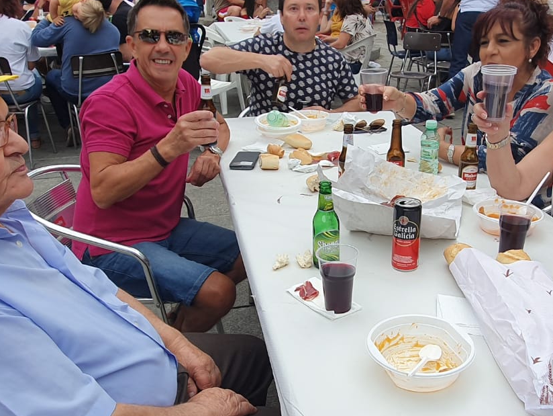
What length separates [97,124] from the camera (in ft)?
7.57

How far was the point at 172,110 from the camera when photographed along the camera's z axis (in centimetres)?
260

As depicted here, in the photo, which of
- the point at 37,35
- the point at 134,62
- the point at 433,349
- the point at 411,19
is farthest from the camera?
the point at 411,19

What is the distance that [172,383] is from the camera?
150cm

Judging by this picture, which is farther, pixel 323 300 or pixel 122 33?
pixel 122 33

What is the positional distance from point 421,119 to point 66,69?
3.51 meters

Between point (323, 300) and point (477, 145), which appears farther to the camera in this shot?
point (477, 145)

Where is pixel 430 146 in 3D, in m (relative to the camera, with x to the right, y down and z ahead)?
(0.66, -0.26, 2.33)

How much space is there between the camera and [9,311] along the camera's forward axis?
117 centimetres

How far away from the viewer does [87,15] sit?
5.25 m

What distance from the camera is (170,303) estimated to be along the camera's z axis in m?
2.58

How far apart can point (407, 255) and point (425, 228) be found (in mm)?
192

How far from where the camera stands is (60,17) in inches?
229

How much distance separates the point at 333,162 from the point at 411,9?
730 cm

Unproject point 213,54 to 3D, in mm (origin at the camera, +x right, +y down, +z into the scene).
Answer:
(-361, -902, 3357)

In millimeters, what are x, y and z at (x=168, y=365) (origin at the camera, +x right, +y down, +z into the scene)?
(-284, 422, 1511)

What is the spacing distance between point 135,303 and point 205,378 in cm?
36

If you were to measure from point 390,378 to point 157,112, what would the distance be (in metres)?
1.70

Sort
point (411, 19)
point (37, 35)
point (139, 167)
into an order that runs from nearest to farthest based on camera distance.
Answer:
point (139, 167), point (37, 35), point (411, 19)

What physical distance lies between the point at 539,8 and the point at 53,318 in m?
2.56

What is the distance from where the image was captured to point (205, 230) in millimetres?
2644

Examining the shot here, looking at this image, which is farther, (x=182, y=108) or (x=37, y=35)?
(x=37, y=35)

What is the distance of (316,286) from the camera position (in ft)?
5.22
